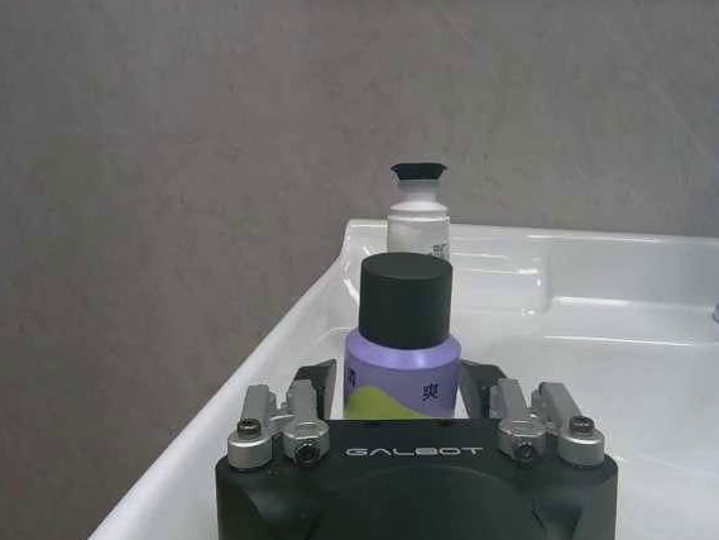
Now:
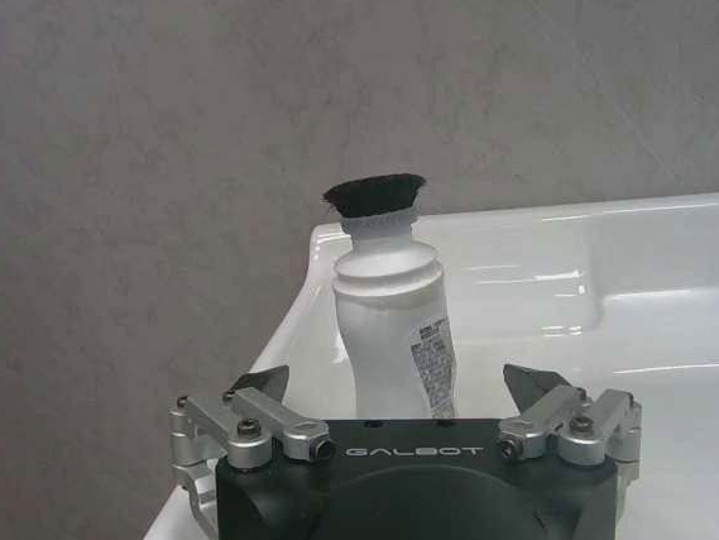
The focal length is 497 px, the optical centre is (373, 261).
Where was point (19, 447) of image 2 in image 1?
[66, 374]
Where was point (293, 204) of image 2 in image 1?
[336, 201]
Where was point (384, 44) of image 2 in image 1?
[421, 98]
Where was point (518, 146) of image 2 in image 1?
[505, 182]
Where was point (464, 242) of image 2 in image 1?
[458, 243]
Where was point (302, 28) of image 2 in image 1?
[365, 78]
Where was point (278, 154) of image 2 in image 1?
[331, 163]
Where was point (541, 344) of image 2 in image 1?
[503, 315]
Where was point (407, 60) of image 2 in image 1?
[435, 110]
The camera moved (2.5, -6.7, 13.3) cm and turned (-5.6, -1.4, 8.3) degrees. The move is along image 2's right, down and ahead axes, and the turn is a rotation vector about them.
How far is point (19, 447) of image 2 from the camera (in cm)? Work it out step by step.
Match in image 1: (66, 374)
Lens distortion: small
Without the rotation = (66, 374) rotated by (5.6, 1.4, -8.3) degrees = (104, 363)
Disparity in x = 104 - 19 = 85 px
Pixels from centre = 104 - 373 = -269 px
Depth = (focal length × move right - pixels from centre × move ahead) / disparity = (497 × 2.5 - (-269) × 13.3) / 85 = (1242.5 - (-3577.7)) / 85 = 4820.2 / 85 = 56.7 cm
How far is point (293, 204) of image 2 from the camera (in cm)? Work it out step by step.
Match in image 1: (336, 201)
Lens distortion: small
Without the rotation = (336, 201) rotated by (5.6, 1.4, -8.3) degrees = (336, 157)
Disparity in y = 157 - 204 = -47 px
Pixels from centre = 157 - 261 = -104 px
Depth = (focal length × move down - pixels from centre × move ahead) / disparity = (497 × (-6.7) - (-104) × 13.3) / (-47) = (-3329.9 - (-1383.2)) / (-47) = -1946.7 / (-47) = 41.4 cm
